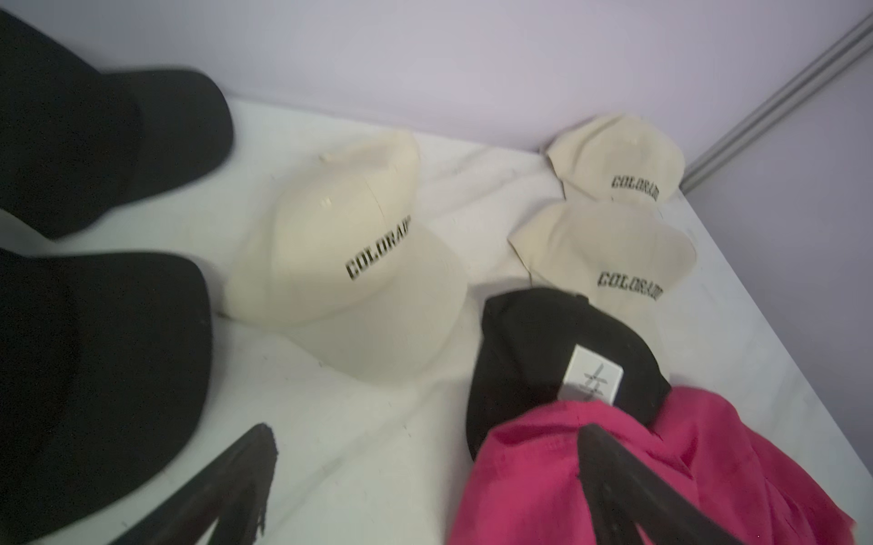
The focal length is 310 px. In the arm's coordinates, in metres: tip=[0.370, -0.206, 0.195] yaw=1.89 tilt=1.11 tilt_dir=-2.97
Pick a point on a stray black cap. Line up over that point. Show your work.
Stray black cap: pixel (107, 320)
Going straight down, the gripper lands at: (362, 476)
Error right in the image ≈ -0.198 m
Error up in the image ≈ 0.086 m
Image right, in the arm's axes = (cos(yaw), sin(yaw)) = (cos(1.89), sin(1.89)) = (-0.314, 0.949)
Image up, in the arm's axes = (-sin(yaw), cos(yaw)) = (-0.949, -0.314)
Move = error right × image right + error up × image up = -0.198 × (-0.314, 0.949) + 0.086 × (-0.949, -0.314) = (-0.019, -0.215) m
New position = tip + move = (0.370, -0.206) + (-0.019, -0.215) = (0.351, -0.421) m
Distance to move = √((-0.019)² + (-0.215)²) = 0.216 m
Already lined up (within 0.02 m)? 0.216 ≥ 0.02, so no
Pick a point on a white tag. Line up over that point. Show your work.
White tag: pixel (592, 377)
Going straight down, the gripper lands at: (362, 476)
Error right in the image ≈ 0.186 m
Error up in the image ≈ 0.069 m
Image right, in the arm's axes = (cos(yaw), sin(yaw)) = (cos(1.89), sin(1.89)) = (-0.314, 0.949)
Image up, in the arm's axes = (-sin(yaw), cos(yaw)) = (-0.949, -0.314)
Move = error right × image right + error up × image up = 0.186 × (-0.314, 0.949) + 0.069 × (-0.949, -0.314) = (-0.124, 0.155) m
New position = tip + move = (0.370, -0.206) + (-0.124, 0.155) = (0.246, -0.051) m
Distance to move = √((-0.124)² + 0.155²) = 0.198 m
Already lined up (within 0.02 m)? 0.198 ≥ 0.02, so no
